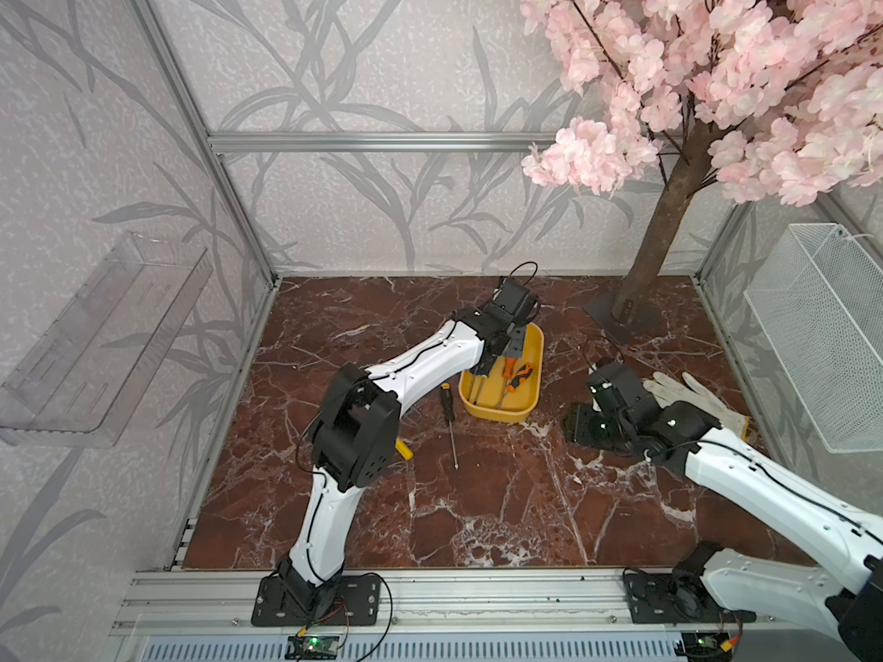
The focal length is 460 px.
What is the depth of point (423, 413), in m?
0.97
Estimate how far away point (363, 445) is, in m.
0.52
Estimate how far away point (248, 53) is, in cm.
84.6
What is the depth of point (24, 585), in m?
0.59
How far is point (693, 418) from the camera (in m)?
0.57
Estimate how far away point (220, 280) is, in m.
1.06
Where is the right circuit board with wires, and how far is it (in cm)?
(710, 653), 72.6 cm
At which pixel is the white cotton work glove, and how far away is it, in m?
(664, 390), 0.998 m
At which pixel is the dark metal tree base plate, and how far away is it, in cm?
(651, 323), 112.6 cm
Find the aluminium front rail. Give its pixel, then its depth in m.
(410, 599), 0.762 m
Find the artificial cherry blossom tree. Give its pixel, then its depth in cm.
(800, 72), 56.5 cm
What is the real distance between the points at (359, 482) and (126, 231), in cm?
59.7
